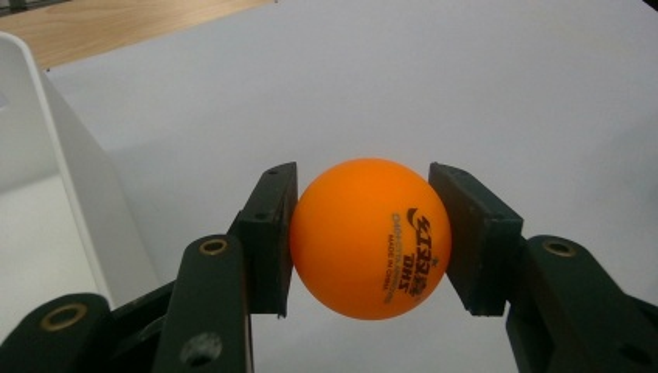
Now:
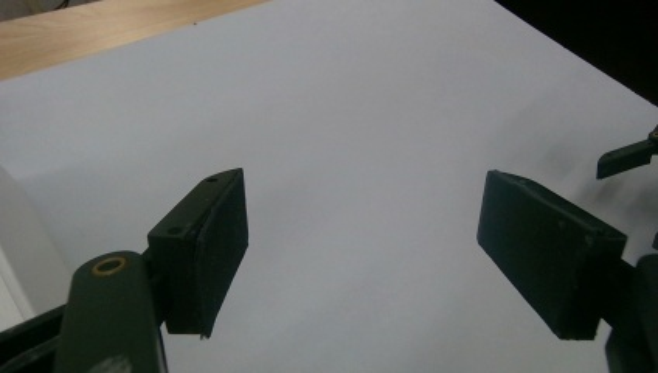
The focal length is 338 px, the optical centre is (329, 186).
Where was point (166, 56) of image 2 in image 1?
[246, 36]
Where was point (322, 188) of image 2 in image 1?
hidden
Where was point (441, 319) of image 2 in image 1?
[497, 351]
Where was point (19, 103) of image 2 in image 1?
[113, 76]
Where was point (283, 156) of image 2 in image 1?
[350, 152]
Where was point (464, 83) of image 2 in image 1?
[561, 86]
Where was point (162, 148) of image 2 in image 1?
[233, 132]
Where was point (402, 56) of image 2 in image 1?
[492, 50]
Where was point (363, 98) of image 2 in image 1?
[442, 96]
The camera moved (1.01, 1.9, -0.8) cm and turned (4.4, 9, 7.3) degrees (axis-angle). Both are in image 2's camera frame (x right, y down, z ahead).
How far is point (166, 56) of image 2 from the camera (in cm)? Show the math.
Match in image 1: (246, 36)
Lens distortion: small
With the camera's turn undone = (246, 36) rotated by (-4.4, -9, -7.3) degrees = (173, 74)
Disparity in y = 74 − 56 = 18 px
Pixels from centre = 74 − 186 = -112 px
Depth = (focal length × move down − pixels from centre × move ahead) ÷ disparity = (338 × 1.9 − (-112) × (-0.8)) ÷ 18 = (642.2 − 89.6) ÷ 18 = 552.6 ÷ 18 = 30.7 cm
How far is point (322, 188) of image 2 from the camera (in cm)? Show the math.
Match in image 1: hidden, so can't triangulate
Estimated depth ≈ 26.4 cm
